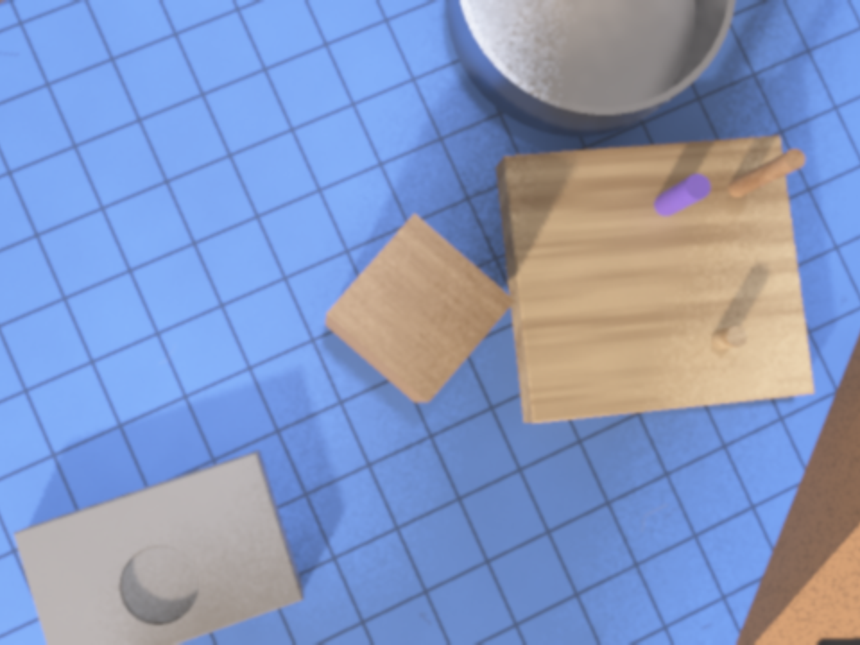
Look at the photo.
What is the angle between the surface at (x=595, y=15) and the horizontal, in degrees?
Approx. 0°
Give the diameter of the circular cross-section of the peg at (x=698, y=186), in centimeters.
Approx. 0.6 cm
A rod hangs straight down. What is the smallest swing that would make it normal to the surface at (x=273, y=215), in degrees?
Approx. 0°
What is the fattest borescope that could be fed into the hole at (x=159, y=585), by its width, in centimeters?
Approx. 1.9 cm
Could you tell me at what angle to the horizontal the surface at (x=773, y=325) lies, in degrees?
Approx. 0°
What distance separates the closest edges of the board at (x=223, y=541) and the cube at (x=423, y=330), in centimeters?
Approx. 3.7 cm
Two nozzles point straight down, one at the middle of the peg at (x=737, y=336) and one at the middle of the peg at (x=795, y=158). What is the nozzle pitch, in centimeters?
Approx. 4.2 cm
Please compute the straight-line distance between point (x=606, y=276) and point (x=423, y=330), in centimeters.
Approx. 5.8 cm
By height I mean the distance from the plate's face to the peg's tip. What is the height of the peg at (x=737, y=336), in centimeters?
Approx. 1.0 cm
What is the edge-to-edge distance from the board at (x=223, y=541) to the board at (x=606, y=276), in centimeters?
Approx. 7.0 cm
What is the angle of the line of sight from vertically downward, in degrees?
Approx. 9°
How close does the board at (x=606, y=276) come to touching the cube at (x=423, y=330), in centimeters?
Approx. 0.6 cm
